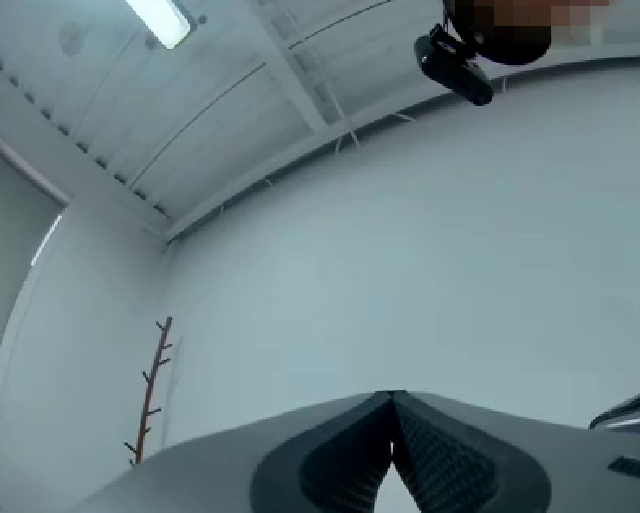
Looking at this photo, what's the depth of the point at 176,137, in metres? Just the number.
1.803
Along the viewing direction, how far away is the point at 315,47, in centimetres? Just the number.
129.0
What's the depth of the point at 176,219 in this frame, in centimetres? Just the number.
252.7
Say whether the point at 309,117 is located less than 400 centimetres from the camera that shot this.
Yes
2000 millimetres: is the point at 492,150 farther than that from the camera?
No
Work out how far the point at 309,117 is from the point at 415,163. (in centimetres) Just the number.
75.0
